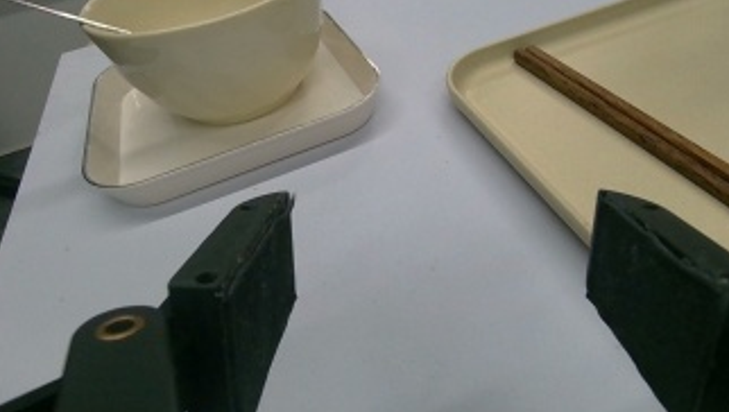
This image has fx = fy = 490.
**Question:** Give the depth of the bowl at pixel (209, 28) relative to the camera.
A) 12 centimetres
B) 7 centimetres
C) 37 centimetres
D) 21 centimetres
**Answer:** D

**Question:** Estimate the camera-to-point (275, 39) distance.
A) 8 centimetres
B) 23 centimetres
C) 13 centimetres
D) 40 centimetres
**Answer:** B

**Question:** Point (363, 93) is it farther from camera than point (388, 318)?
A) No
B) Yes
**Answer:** B

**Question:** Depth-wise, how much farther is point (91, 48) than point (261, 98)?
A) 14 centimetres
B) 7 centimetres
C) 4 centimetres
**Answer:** A

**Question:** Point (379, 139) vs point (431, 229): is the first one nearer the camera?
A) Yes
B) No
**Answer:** B

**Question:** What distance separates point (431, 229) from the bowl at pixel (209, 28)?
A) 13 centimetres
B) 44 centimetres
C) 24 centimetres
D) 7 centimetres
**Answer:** A

